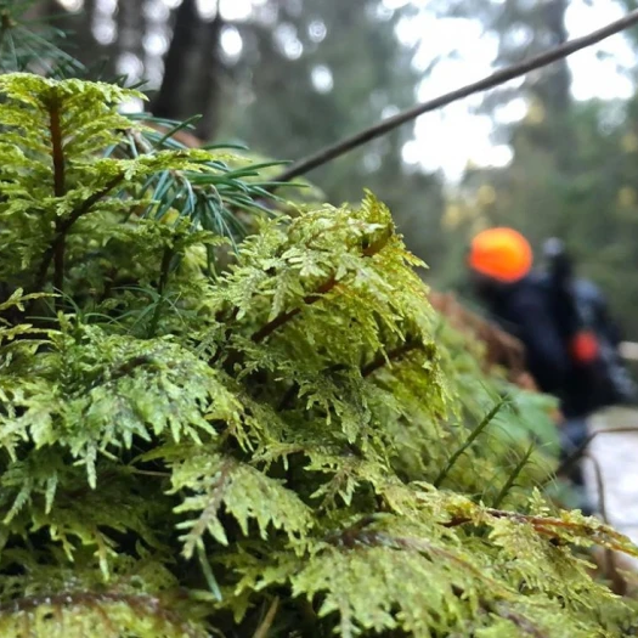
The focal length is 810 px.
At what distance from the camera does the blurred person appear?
3.06 m
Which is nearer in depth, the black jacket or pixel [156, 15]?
the black jacket
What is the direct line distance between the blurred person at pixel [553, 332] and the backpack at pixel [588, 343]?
0.13 m
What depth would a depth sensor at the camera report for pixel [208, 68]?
3.51 m
